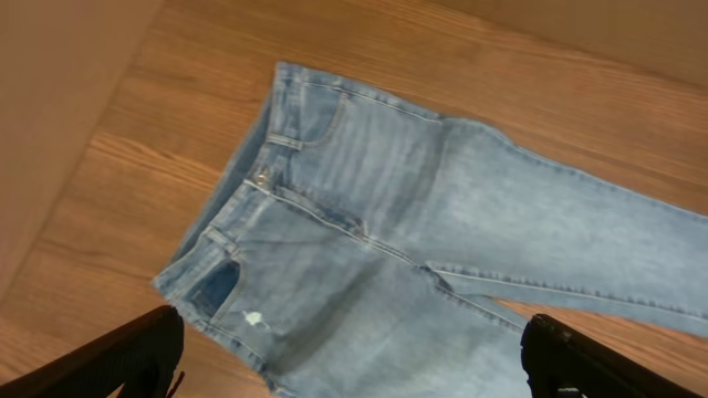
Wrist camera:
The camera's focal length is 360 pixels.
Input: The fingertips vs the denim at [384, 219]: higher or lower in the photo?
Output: lower
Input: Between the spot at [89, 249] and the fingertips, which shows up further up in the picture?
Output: the spot at [89, 249]
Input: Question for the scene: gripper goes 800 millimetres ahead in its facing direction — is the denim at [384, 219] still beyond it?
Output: no
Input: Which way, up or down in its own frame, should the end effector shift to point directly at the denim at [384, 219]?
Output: down
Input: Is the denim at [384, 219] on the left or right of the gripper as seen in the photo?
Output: right
